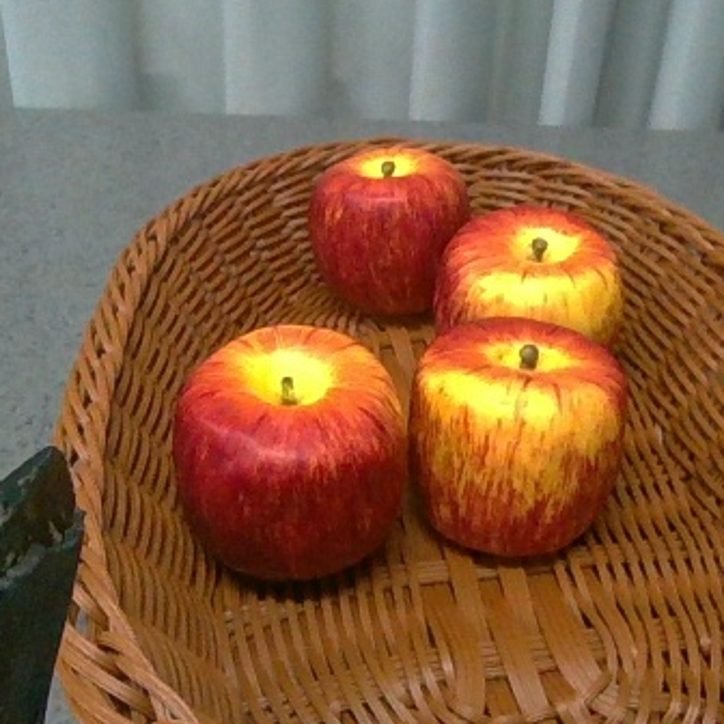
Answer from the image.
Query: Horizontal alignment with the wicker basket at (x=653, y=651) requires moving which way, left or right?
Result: right
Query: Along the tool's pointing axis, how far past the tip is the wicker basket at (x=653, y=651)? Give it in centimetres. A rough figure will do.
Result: 8
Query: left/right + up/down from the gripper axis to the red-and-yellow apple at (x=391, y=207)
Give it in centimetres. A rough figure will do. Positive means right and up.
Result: 1, -8
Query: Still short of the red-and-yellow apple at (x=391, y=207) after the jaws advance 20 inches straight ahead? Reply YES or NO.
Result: NO
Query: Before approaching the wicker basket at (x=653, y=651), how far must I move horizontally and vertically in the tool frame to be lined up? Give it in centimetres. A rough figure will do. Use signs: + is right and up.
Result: 8, -14
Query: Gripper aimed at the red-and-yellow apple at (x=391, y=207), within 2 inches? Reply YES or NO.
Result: NO
